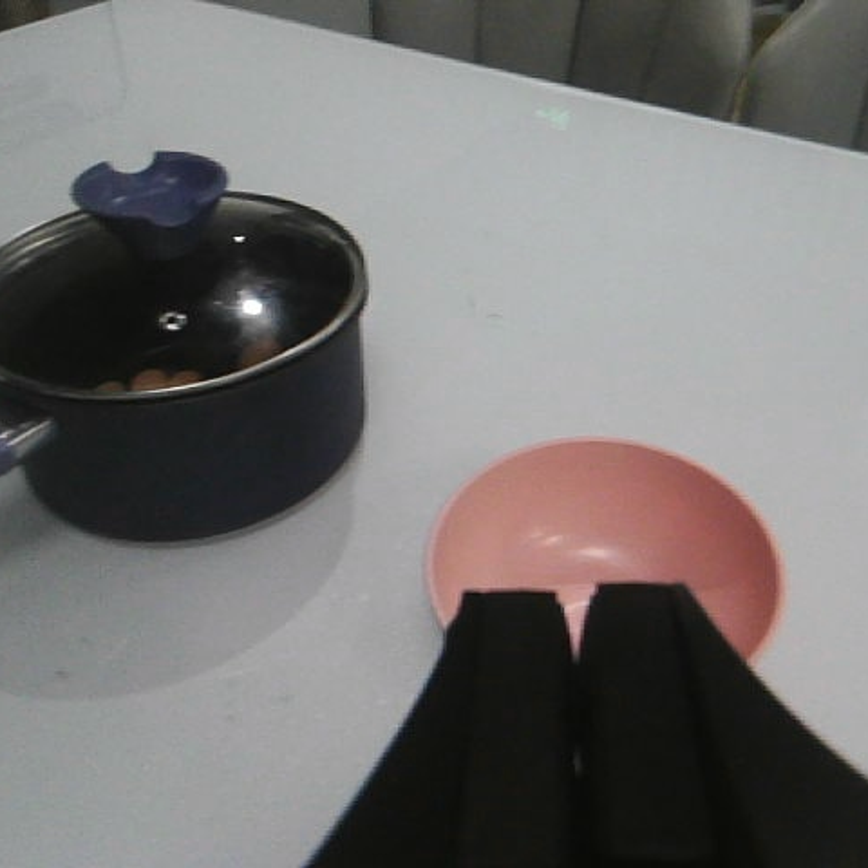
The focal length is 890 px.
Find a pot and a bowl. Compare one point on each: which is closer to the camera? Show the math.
Pot: pixel (172, 366), depth ≈ 44.2 cm
Bowl: pixel (570, 516), depth ≈ 40.0 cm
Depths: 40.0 < 44.2
Closer to the camera: bowl
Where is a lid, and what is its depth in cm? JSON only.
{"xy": [120, 302], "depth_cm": 45.0}
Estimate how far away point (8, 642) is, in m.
0.359
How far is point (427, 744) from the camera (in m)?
0.083
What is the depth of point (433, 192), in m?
0.698
